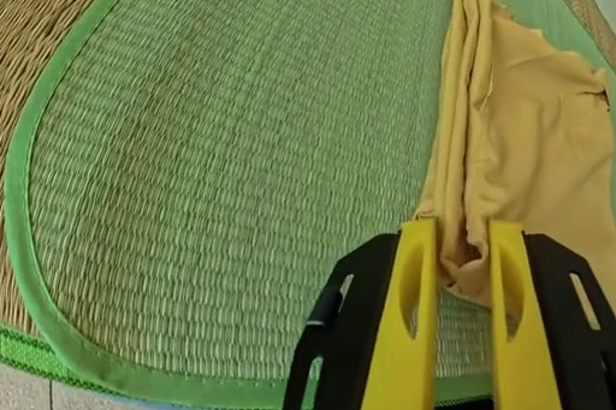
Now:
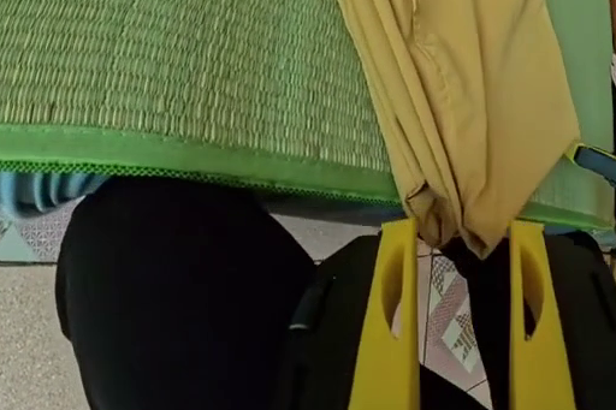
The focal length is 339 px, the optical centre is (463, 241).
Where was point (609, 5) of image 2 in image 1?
out of view
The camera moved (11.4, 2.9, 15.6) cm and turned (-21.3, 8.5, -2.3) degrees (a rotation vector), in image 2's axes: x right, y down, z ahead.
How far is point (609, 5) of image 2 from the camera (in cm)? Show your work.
Same point in image 1: out of view, so can't triangulate
Estimated depth ≈ 101.9 cm
